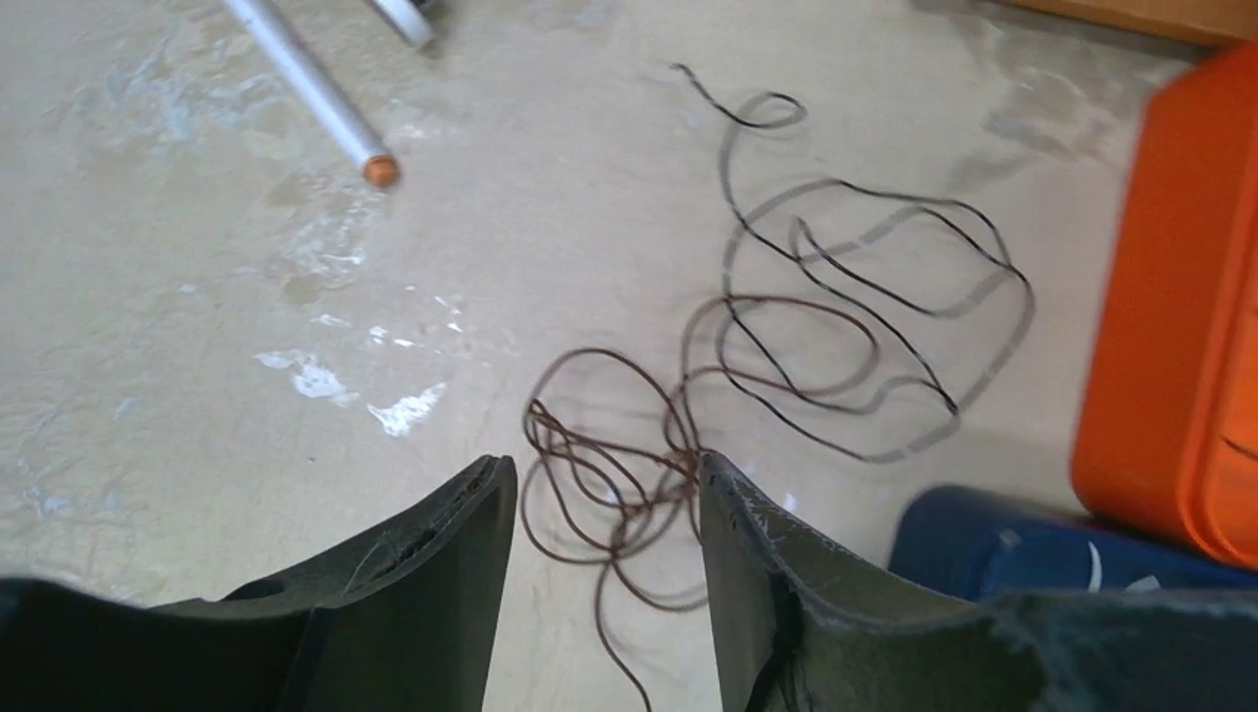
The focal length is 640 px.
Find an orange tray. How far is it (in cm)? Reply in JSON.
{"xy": [1163, 466], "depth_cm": 21.4}
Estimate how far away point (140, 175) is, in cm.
24.5
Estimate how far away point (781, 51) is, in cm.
25.1
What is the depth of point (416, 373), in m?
0.250
